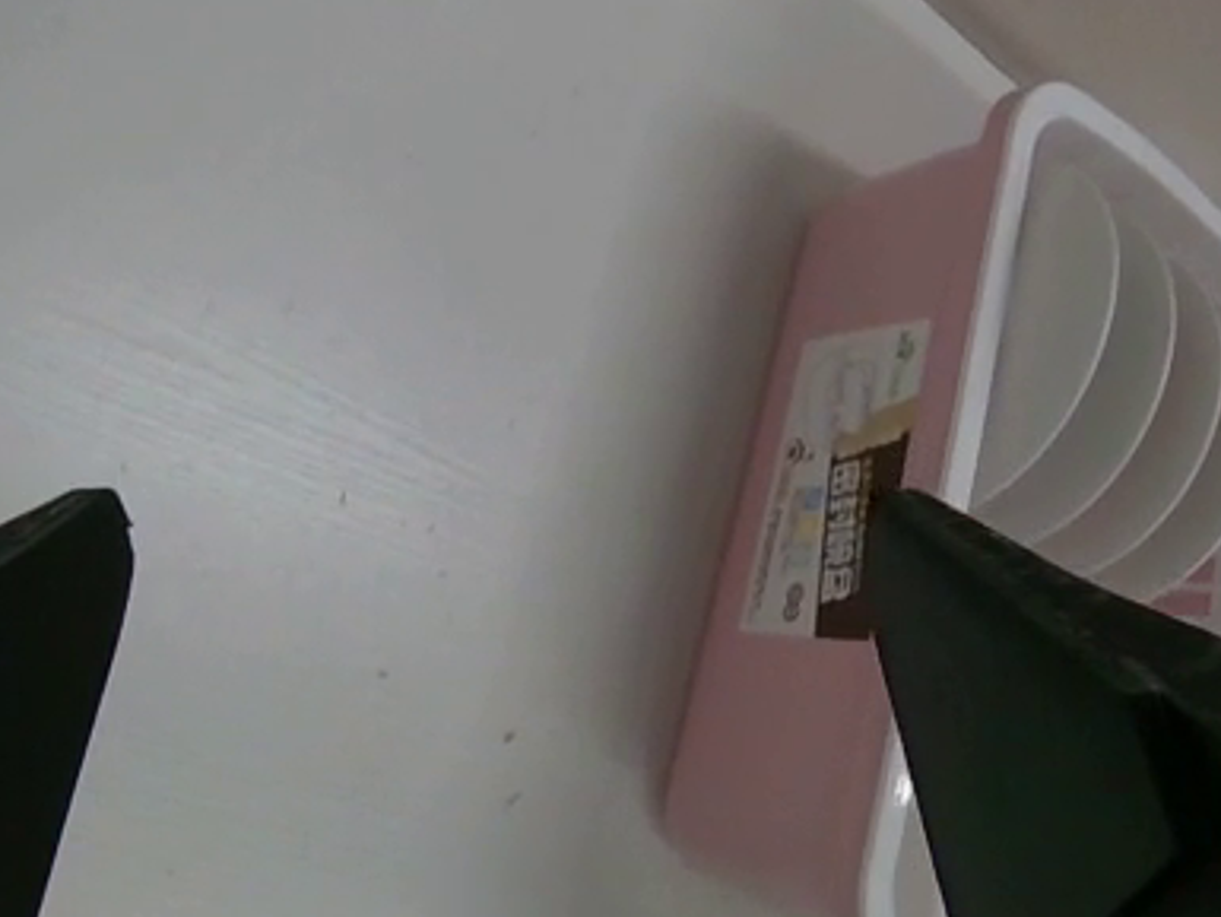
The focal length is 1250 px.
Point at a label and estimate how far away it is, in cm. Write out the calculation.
Pixel: (854, 395)
Endpoints: (804, 635), (866, 330)
Size in the image = √((866 − 804)² + (635 − 330)²) = 311 px
Actual size ≈ 14.7 cm
Depth = focal length × actual size / size in the image = 1250 × 14.7 / 311 = 59.1 cm
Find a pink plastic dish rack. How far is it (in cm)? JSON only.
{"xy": [791, 791], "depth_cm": 50.9}
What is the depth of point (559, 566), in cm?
55.8
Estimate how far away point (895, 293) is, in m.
0.58
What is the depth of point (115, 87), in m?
0.45
